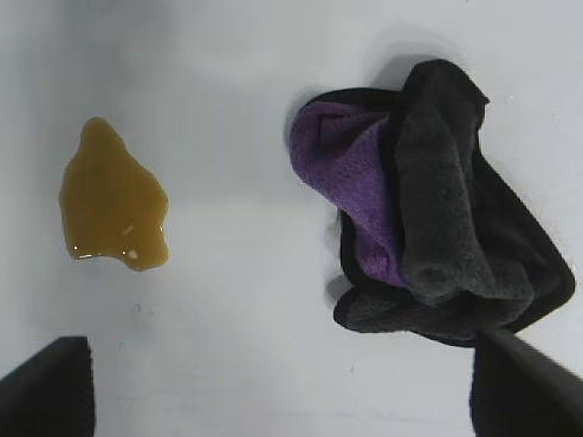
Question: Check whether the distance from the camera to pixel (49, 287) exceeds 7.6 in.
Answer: yes

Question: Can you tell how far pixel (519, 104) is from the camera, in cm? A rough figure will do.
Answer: 26

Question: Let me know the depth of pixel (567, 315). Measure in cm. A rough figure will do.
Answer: 27

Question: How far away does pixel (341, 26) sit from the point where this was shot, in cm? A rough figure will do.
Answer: 27

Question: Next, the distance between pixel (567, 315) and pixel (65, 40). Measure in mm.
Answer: 268

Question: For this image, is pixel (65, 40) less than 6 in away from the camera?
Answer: no

